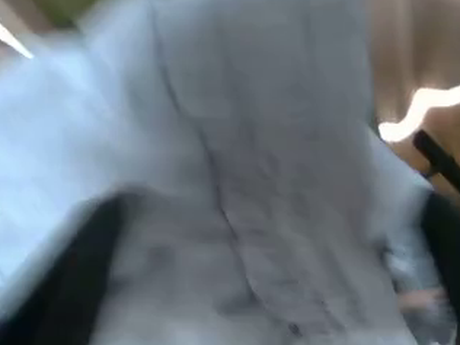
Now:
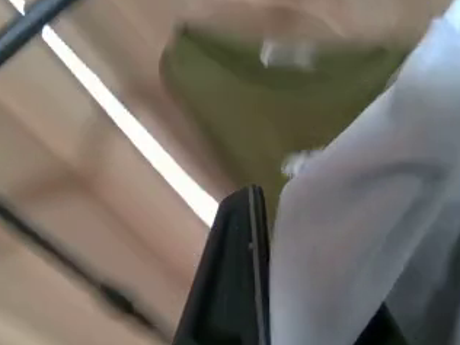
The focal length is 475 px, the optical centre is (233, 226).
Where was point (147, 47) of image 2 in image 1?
out of view
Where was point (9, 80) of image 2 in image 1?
out of view
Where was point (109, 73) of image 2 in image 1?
out of view
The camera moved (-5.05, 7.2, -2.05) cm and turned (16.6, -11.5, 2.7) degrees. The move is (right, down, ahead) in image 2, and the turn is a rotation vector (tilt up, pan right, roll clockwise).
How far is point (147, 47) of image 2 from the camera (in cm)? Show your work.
Match in image 1: out of view, so can't triangulate
Depth ≈ 64.3 cm
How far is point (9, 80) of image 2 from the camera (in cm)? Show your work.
Match in image 1: out of view, so can't triangulate
Depth ≈ 60.6 cm
